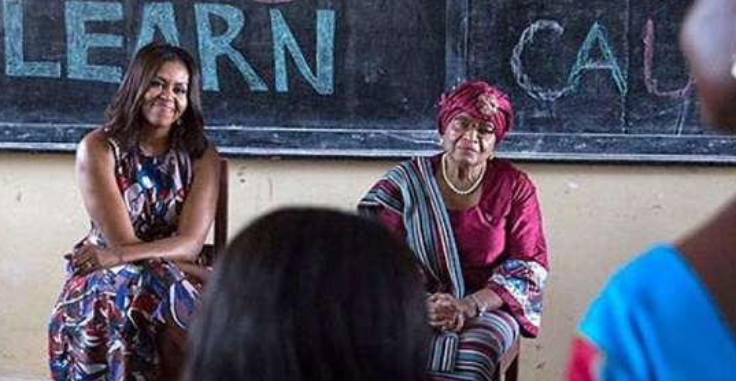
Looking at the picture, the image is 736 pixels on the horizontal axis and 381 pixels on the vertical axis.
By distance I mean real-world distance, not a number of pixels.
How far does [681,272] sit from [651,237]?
306 cm

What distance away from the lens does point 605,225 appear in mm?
3709

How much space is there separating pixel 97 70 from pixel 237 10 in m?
0.45

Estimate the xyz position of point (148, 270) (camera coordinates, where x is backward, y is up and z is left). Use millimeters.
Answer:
(-3130, -192, 526)

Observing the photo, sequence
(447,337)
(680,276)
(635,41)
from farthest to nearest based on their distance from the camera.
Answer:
1. (635,41)
2. (447,337)
3. (680,276)

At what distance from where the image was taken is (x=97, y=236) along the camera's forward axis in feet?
10.8

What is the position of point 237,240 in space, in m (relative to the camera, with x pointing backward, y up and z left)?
(-1.04, -0.04, 0.10)

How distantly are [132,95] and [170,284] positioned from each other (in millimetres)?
513

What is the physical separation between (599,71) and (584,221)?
43 centimetres

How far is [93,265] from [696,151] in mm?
1676

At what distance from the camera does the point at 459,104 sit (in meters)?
3.19

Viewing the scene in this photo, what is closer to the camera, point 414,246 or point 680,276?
point 680,276

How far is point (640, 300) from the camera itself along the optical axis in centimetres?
71

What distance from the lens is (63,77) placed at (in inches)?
150

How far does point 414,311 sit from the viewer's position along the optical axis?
107cm

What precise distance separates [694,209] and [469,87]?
0.88 m

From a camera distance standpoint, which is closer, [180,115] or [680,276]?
[680,276]

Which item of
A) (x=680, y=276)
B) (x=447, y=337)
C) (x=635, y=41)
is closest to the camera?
(x=680, y=276)

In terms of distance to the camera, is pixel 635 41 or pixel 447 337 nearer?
pixel 447 337

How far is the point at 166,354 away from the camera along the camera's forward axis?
314 centimetres

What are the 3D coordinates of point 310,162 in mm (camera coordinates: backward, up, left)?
(-3777, 81, 166)

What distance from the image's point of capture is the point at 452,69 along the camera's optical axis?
3.68 meters

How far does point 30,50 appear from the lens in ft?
12.5
